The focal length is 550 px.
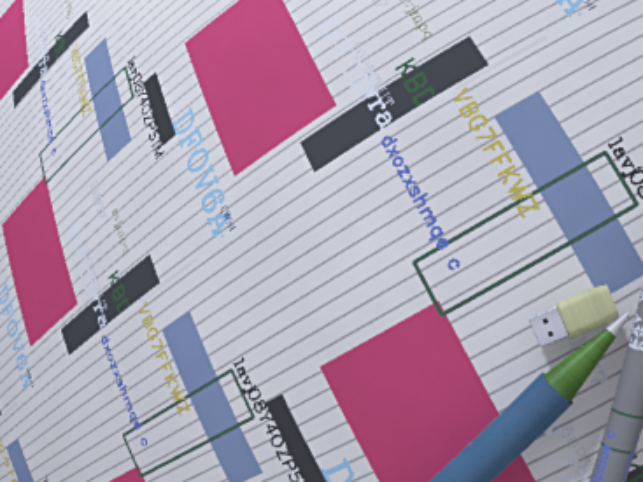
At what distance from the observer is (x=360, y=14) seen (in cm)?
25.1

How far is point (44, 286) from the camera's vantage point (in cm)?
33.0

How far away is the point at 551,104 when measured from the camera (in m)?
0.207

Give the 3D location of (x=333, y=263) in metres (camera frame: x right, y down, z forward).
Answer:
(0.005, 0.010, 0.241)

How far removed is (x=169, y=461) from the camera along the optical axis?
273 millimetres

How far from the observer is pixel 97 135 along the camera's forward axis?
32.1 cm

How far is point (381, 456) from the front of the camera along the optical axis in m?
0.223

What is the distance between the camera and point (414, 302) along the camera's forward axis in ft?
0.732

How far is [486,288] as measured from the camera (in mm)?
211
